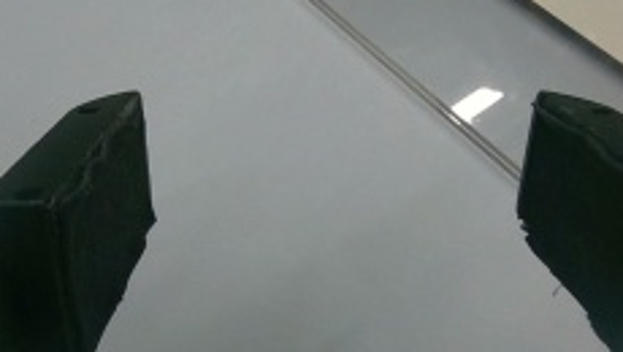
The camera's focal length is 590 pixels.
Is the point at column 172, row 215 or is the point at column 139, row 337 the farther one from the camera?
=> the point at column 172, row 215
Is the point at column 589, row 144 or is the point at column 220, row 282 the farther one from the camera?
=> the point at column 220, row 282
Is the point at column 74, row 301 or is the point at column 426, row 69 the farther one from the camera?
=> the point at column 426, row 69
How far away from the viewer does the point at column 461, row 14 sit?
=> 8.9 in
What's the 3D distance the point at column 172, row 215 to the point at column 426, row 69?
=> 4.0 in
